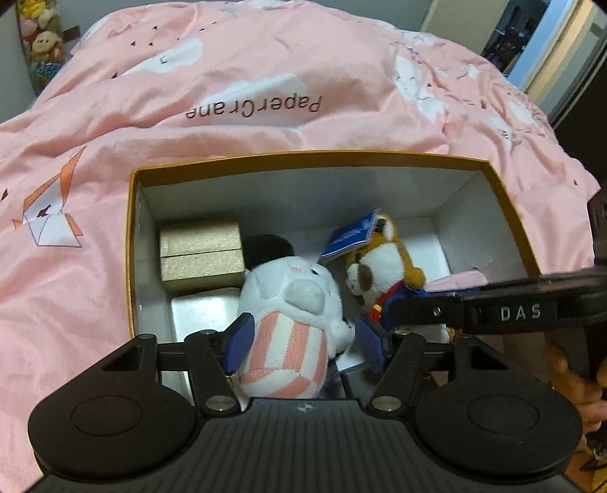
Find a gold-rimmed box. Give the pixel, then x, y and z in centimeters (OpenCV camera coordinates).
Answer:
[303, 159], at (-0.1, -6.0, 17.3)

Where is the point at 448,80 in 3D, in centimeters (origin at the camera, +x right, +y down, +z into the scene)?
(37.5, -45.5, 57.0)

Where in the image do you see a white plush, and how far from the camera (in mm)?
(292, 303), 168 mm

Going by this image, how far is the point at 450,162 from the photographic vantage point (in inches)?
8.35

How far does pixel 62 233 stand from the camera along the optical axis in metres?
0.17

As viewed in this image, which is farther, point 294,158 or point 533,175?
point 533,175

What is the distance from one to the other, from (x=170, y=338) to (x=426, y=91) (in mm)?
632

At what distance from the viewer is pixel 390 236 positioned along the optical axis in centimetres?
21.7

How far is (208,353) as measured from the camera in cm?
8.5

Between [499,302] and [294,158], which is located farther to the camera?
[294,158]

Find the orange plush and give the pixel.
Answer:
(379,265)

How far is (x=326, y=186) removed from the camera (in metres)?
0.21

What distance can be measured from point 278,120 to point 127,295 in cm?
29.3

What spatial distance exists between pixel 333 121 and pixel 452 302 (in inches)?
11.72

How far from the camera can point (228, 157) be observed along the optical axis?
0.506ft

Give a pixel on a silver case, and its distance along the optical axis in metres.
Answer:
[205,310], 0.196 metres

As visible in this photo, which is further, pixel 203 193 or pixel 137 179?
pixel 203 193

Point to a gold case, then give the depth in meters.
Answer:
[200,250], 0.183 meters

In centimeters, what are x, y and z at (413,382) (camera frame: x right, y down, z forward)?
(3.0, 3.6, 7.0)

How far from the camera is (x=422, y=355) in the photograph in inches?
3.36

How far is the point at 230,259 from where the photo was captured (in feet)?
0.61

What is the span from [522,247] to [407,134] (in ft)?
0.73
